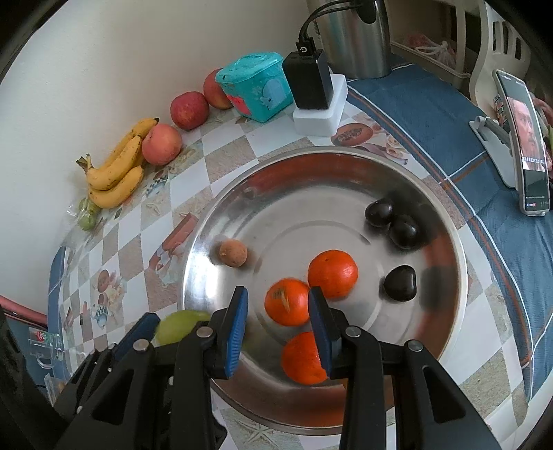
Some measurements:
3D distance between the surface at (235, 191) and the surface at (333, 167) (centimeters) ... 9.4
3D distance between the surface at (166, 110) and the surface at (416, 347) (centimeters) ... 51.2
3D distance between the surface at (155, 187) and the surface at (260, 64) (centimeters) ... 24.4
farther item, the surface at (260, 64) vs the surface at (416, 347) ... surface at (260, 64)
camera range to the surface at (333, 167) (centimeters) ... 18.2
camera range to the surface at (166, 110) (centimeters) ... 34.6
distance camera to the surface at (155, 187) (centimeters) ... 30.1
